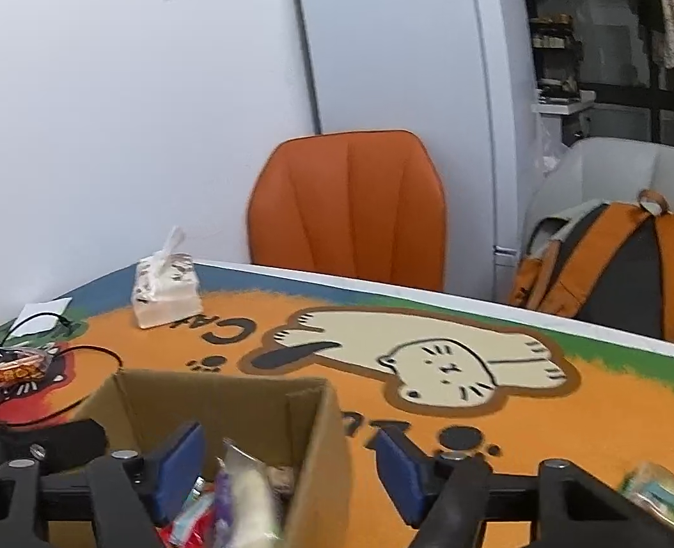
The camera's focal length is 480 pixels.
distance from the small pale green packet seen at (x=667, y=495) to the purple-and-cream packet seen at (x=242, y=505) is roughly 26.9 centimetres
distance from the cartoon-printed table mat seen at (x=594, y=409) to the surface at (x=35, y=121) is roughly 91.3 centimetres
distance from the surface at (x=197, y=369) to the surface at (x=590, y=181) is roughly 79.8 centimetres
distance from the surface at (x=196, y=135) to the surface at (x=544, y=173) is roughly 106.4 centimetres
distance from the surface at (x=162, y=24) to the surface at (x=328, y=165) is roughly 52.4 centimetres
